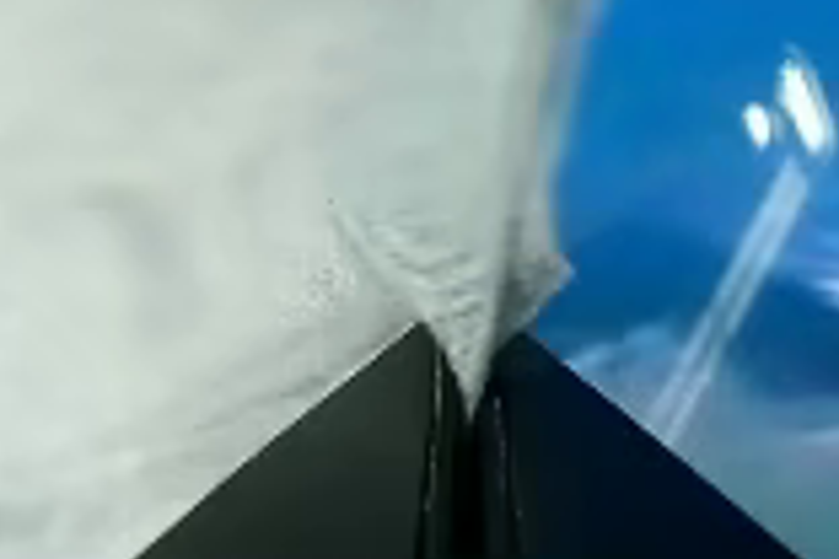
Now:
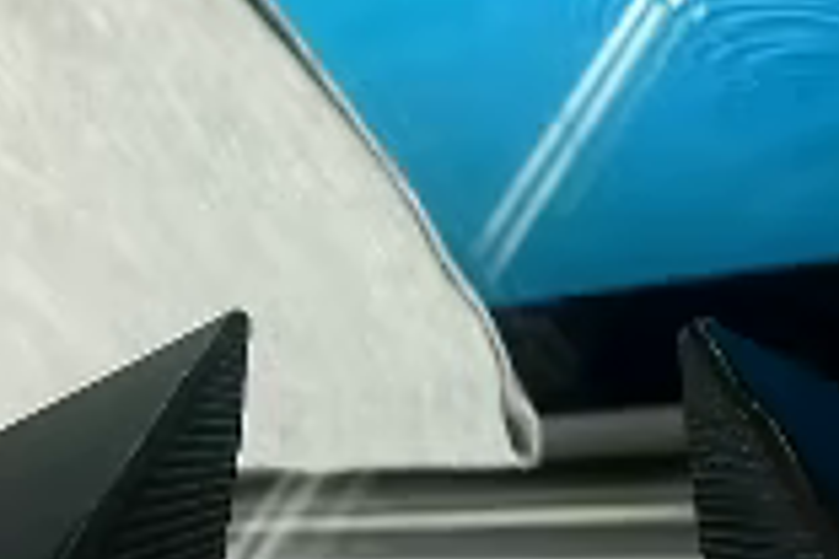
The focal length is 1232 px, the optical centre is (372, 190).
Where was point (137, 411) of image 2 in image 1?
on the gripper
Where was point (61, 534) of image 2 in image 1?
on the gripper
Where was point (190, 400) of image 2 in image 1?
on the gripper
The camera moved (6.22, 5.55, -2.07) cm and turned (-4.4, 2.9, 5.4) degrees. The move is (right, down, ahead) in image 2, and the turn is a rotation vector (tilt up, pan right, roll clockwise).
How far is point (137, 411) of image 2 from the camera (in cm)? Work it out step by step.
In image 1: it moves with the camera, so can't triangulate
Depth ~ 14.0 cm
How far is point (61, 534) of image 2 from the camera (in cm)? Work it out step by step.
In image 1: it moves with the camera, so can't triangulate
Depth ~ 12.4 cm
